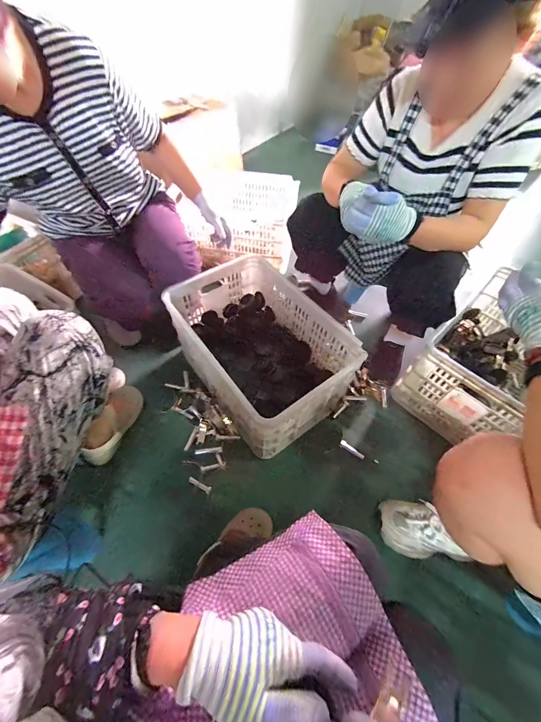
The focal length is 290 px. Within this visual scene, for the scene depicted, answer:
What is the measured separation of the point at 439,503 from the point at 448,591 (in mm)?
484

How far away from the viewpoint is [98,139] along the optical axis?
0.795 meters

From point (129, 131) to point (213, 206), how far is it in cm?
64.3

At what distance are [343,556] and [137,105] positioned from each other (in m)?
1.212

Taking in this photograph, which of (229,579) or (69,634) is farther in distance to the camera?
(229,579)

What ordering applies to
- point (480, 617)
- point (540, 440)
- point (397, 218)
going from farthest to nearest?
1. point (480, 617)
2. point (397, 218)
3. point (540, 440)

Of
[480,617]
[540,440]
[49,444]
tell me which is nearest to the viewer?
[540,440]

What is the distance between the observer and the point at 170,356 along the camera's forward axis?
1.108 m

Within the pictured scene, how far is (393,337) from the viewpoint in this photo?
1077 mm

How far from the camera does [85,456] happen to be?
818mm

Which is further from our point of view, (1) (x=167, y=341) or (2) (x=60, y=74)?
(1) (x=167, y=341)

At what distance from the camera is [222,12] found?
5.304 feet

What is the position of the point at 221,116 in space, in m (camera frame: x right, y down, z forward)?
(-0.287, -1.439, 1.691)

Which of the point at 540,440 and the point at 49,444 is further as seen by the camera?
the point at 49,444

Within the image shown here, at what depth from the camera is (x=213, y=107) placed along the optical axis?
1.726 metres

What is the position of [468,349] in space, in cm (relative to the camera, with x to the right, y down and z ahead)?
(75.8, -4.5, 110.1)

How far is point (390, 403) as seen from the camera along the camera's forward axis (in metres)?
1.009

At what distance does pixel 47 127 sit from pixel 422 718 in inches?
51.56

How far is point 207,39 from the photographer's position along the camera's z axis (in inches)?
64.00

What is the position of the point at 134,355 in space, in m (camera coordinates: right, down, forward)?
(-0.523, -0.020, 1.103)

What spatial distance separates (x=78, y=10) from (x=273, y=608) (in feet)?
6.880

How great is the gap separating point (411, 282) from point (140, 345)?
3.231 feet

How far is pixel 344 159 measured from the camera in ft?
2.865
